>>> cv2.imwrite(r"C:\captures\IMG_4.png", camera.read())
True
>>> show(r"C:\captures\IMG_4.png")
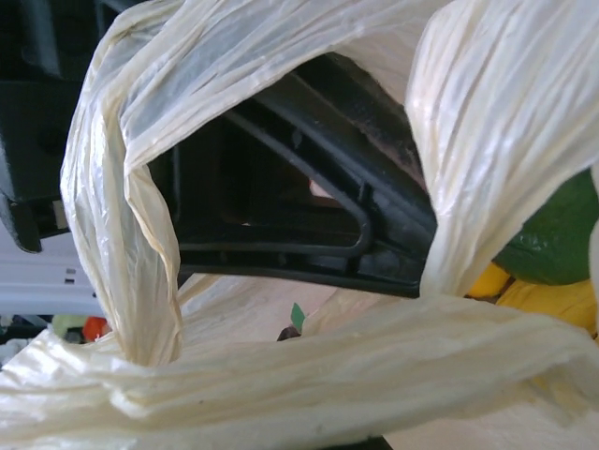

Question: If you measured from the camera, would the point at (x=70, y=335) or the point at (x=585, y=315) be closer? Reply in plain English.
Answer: It looks like the point at (x=585, y=315) is nearer.

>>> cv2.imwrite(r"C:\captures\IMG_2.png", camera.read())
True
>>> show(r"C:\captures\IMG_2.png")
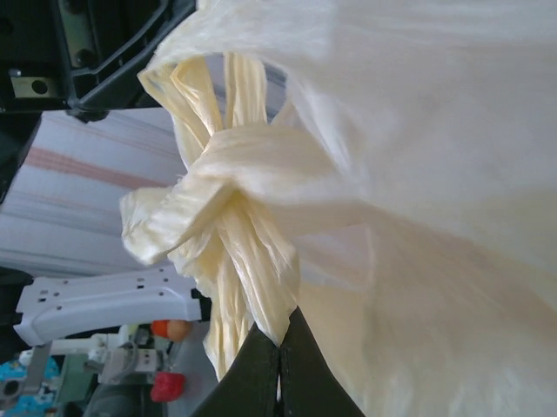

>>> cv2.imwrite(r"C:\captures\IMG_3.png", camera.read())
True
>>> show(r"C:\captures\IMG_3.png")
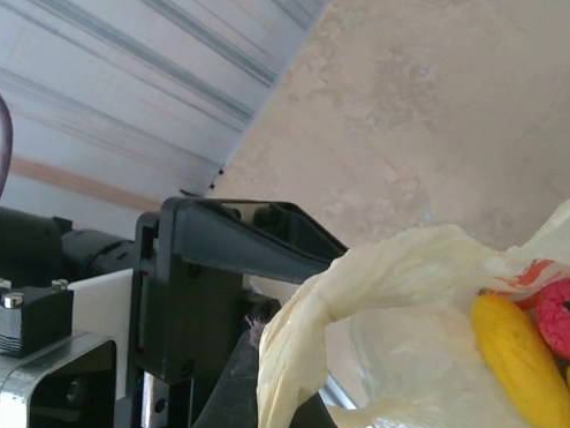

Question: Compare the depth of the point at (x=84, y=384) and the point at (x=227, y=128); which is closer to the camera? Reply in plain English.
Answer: The point at (x=84, y=384), I think.

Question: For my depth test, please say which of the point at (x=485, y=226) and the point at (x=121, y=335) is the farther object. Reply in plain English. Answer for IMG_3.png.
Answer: I think the point at (x=485, y=226).

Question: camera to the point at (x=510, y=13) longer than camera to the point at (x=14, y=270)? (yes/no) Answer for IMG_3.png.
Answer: yes

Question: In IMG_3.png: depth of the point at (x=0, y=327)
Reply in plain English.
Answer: Roughly 12.7 centimetres.

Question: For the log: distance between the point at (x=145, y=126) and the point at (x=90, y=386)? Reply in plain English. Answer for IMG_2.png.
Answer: That's roughly 277.4 centimetres.

